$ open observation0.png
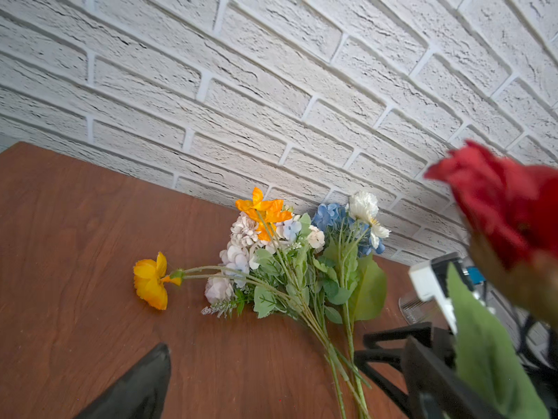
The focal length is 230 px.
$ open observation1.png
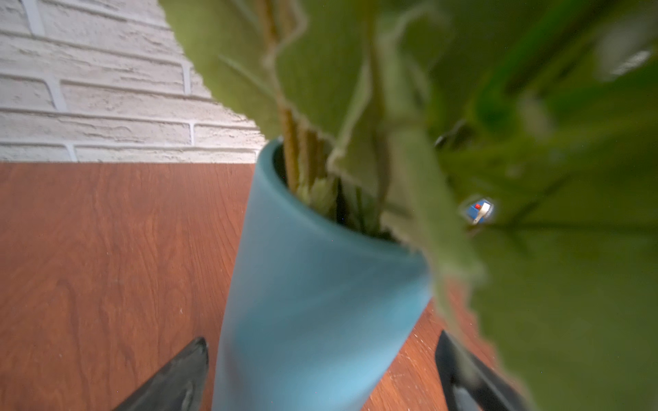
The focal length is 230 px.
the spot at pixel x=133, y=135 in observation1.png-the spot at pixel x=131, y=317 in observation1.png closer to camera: The spot at pixel x=131, y=317 in observation1.png.
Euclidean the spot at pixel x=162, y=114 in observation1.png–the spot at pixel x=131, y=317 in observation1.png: 13.4 inches.
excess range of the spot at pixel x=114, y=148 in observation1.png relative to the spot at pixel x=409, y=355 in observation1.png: 5.7 inches.
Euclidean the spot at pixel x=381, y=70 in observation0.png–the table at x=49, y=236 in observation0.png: 20.7 inches.
